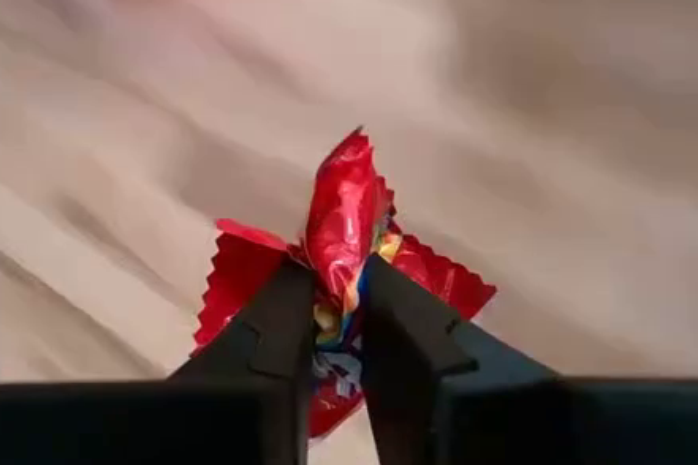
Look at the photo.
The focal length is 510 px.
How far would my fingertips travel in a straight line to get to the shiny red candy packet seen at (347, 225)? The shiny red candy packet seen at (347, 225) is 0.9 in away.
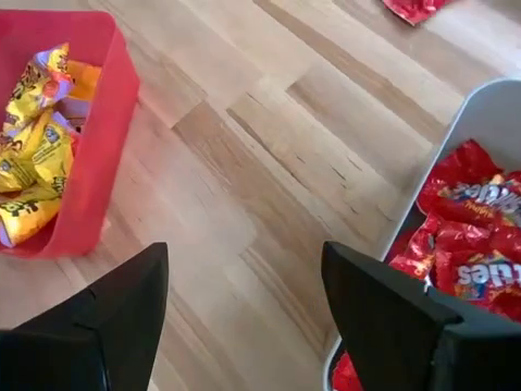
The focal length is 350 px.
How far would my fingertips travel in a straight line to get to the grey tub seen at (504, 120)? The grey tub seen at (504, 120) is 7.6 in away.
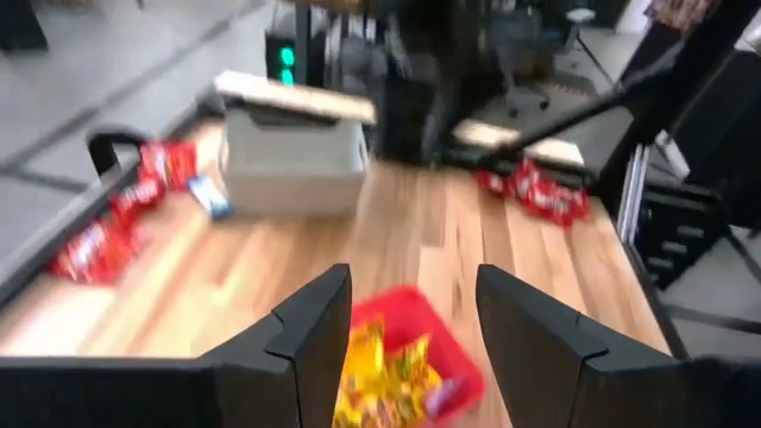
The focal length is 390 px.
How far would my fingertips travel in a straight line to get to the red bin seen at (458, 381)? The red bin seen at (458, 381) is 11.1 in away.
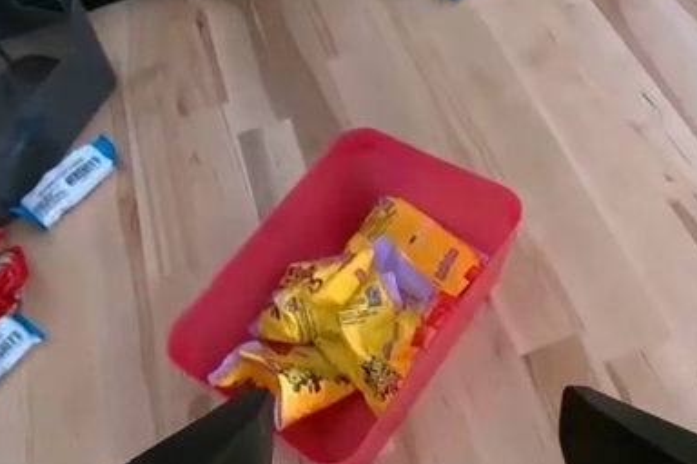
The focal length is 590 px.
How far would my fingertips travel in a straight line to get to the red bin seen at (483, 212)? The red bin seen at (483, 212) is 10.4 in away.
